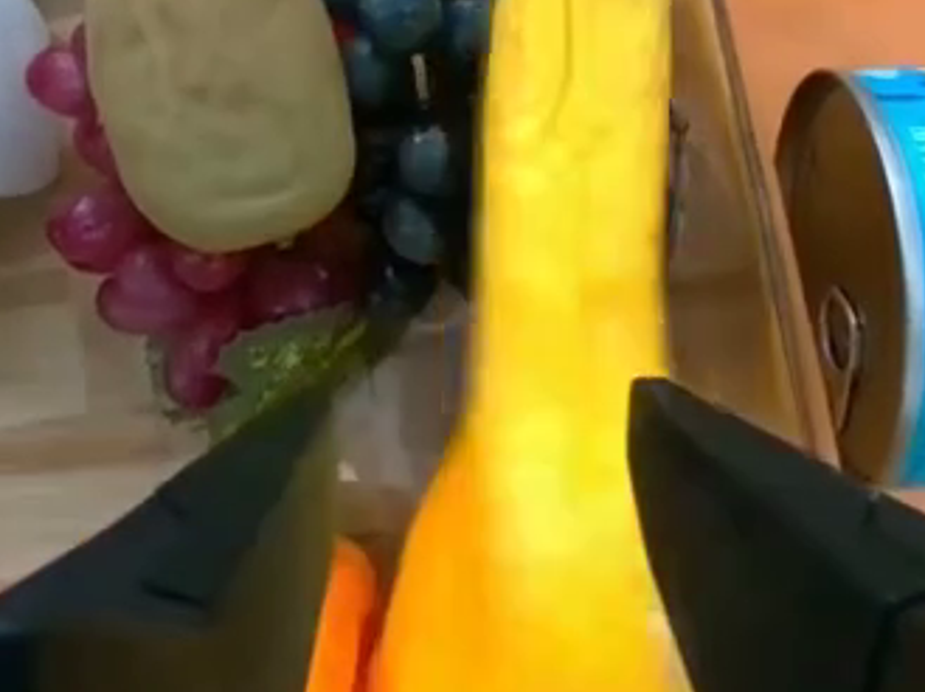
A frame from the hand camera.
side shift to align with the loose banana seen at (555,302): 1.7 cm right
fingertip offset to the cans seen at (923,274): 7.2 cm right, 0.3 cm up and 3.8 cm forward
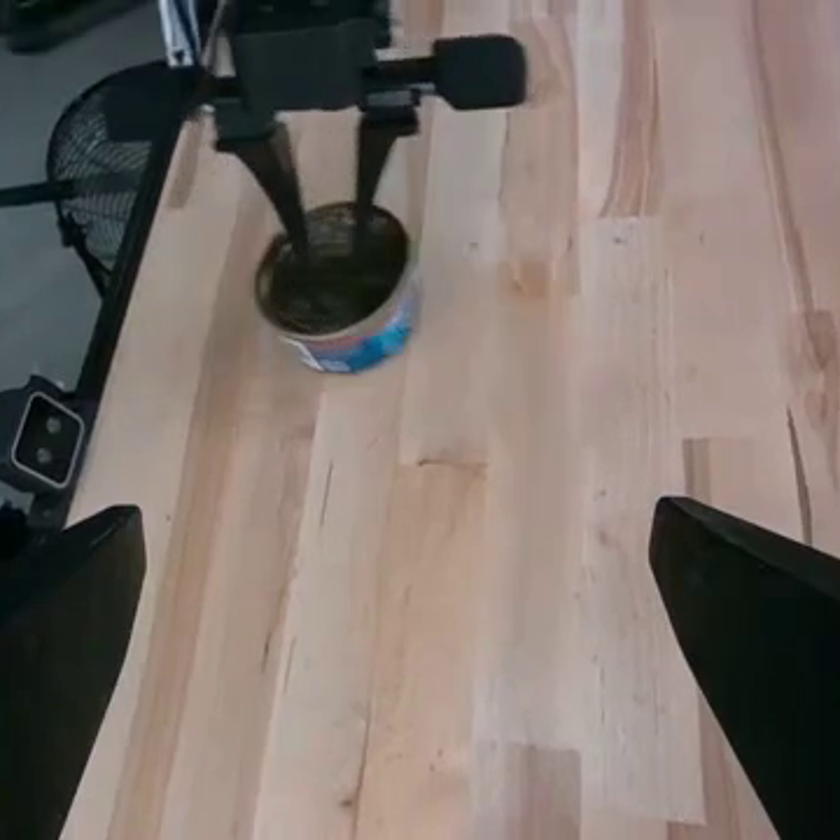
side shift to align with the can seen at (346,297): 0.9 cm left
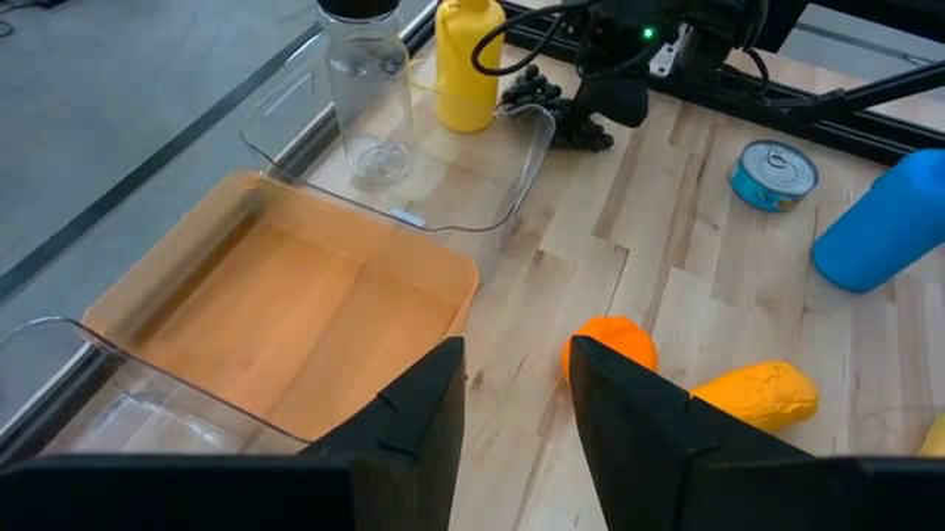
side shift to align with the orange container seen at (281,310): 18.9 cm left
